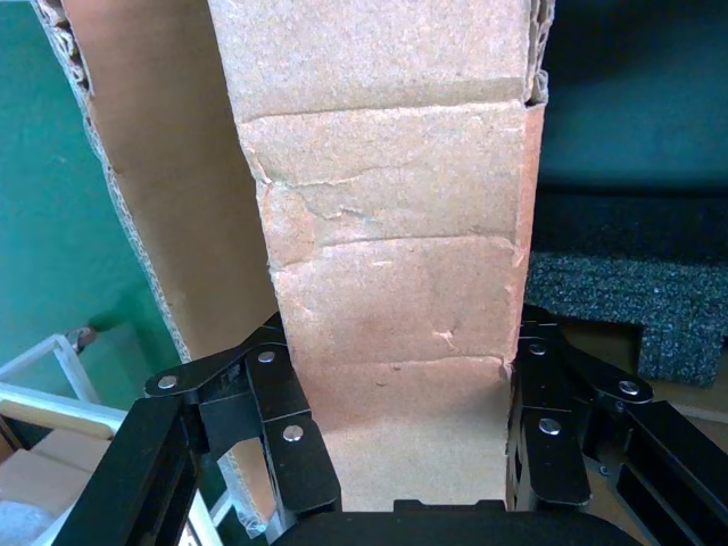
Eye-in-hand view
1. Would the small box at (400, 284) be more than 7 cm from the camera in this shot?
yes
